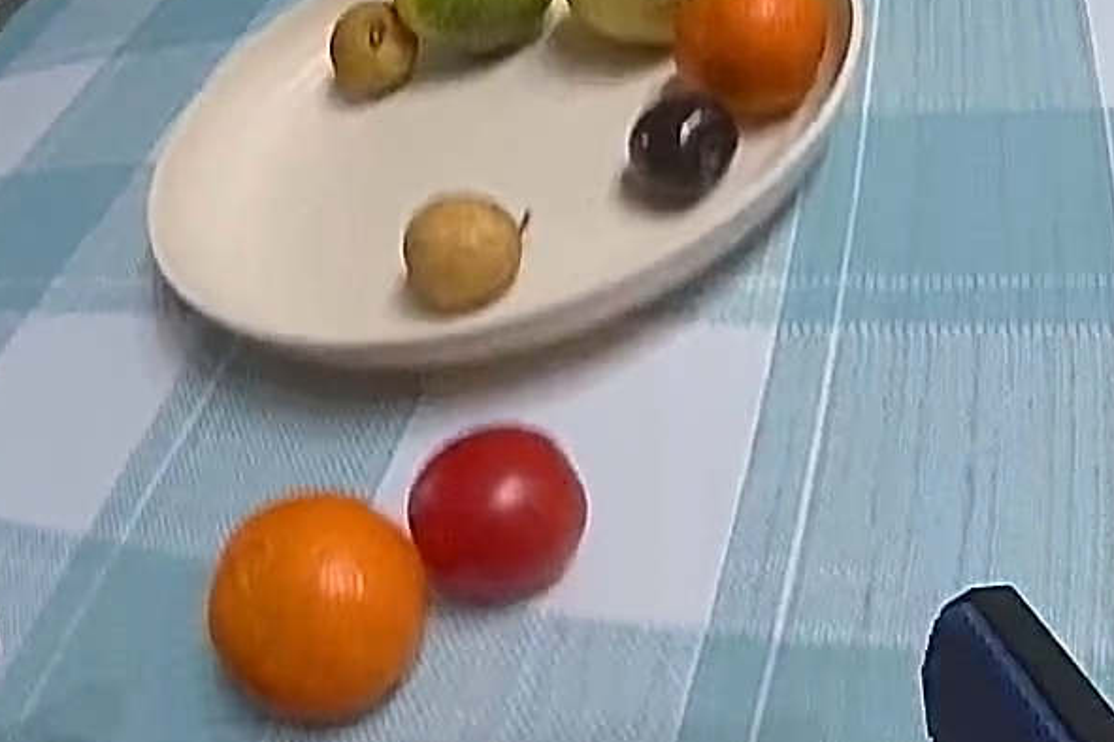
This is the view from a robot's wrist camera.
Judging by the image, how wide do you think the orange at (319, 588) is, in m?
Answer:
roughly 0.04 m
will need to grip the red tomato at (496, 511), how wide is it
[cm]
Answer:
roughly 3 cm
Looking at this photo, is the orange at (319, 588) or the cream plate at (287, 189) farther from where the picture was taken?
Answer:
the cream plate
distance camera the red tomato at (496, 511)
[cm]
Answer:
roughly 20 cm
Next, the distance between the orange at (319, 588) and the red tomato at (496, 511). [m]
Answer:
roughly 0.03 m
